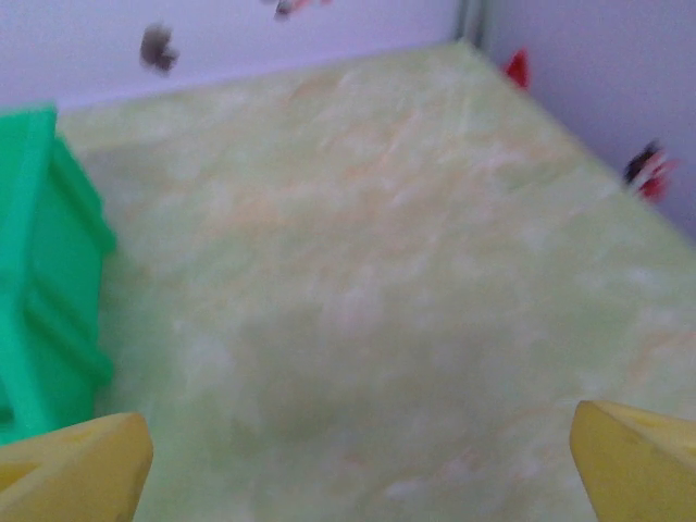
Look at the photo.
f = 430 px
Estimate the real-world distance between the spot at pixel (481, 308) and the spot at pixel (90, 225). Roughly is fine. 218 millimetres.
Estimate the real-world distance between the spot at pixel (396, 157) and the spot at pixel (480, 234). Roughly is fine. 90 millimetres.
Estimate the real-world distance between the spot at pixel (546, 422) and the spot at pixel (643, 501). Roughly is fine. 122 millimetres.
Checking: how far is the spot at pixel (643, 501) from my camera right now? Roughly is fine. 72 millimetres.
